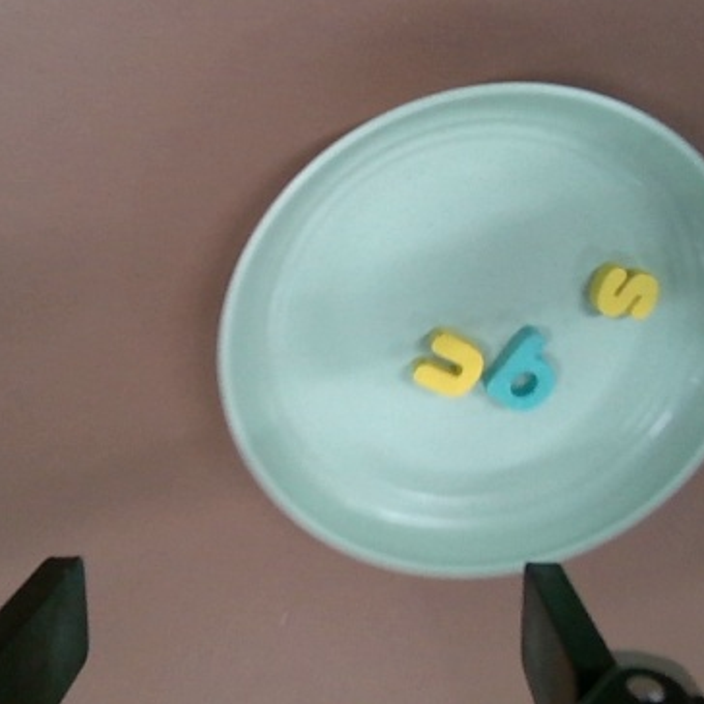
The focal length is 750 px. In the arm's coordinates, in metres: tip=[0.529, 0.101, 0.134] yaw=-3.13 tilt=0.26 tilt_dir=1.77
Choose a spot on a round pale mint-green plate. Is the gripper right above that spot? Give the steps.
Round pale mint-green plate: pixel (318, 323)
Where the gripper would land: (311, 334)
Error right in the picture ≈ 0.002 m
Error up in the picture ≈ 0.004 m
Picture right, in the arm's axes = (cos(yaw), sin(yaw)) = (cos(-3.13), sin(-3.13)) = (-1.000, -0.012)
Picture up, in the arm's axes = (-sin(yaw), cos(yaw)) = (0.012, -1.000)
Move = error right * picture right + error up * picture up = 0.002 * (-1.000, -0.012) + 0.004 * (0.012, -1.000) = (-0.002, -0.004) m
New position = tip + move = (0.529, 0.101) + (-0.002, -0.004) = (0.527, 0.097) m
Distance to move = sqrt((-0.002)^2 + (-0.004)^2) = 0.004 m
Lined up (within 0.02 m)? 0.004 < 0.02, so yes
